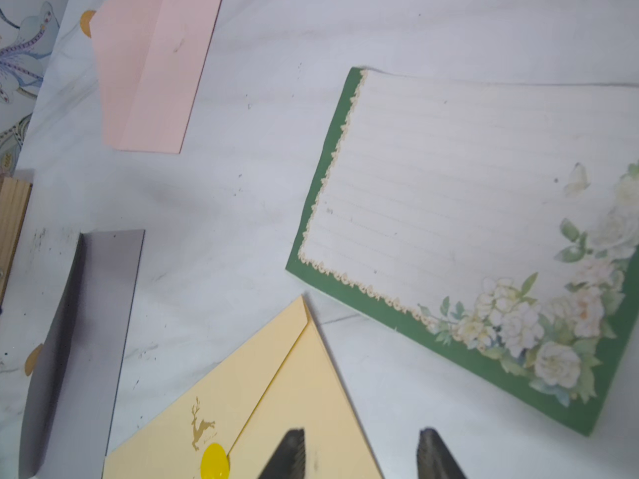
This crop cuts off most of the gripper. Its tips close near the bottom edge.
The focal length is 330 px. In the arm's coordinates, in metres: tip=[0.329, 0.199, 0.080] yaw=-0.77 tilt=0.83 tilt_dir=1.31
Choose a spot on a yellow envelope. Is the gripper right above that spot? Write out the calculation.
Yellow envelope: at (272, 390)
Where the gripper would land: (431, 411)
Gap right in the picture ≈ -0.097 m
Gap up in the picture ≈ 0.004 m
Picture right, in the arm's axes = (cos(yaw), sin(yaw)) = (cos(-0.77), sin(-0.77)) = (0.718, -0.696)
Picture up, in the arm's axes = (-sin(yaw), cos(yaw)) = (0.696, 0.718)
Move = gap right × picture right + gap up × picture up = -0.097 × (0.718, -0.696) + 0.004 × (0.696, 0.718) = (-0.067, 0.070) m
Goal = tip + move = (0.329, 0.199) + (-0.067, 0.070) = (0.262, 0.269) m
Length of the move = √((-0.067)² + 0.070²) = 0.097 m
Lined up (within 0.02 m)? 0.097 ≥ 0.02, so no
